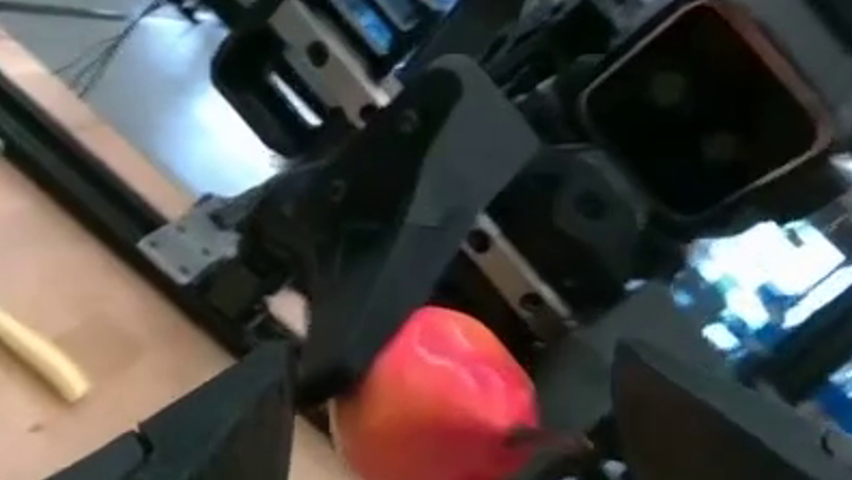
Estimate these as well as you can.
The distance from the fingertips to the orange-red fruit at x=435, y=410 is 0.8 centimetres.
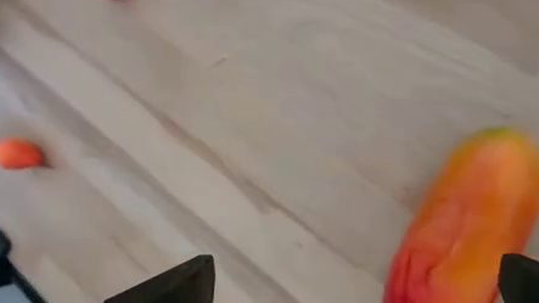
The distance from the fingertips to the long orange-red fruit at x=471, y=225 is 8.0 centimetres.
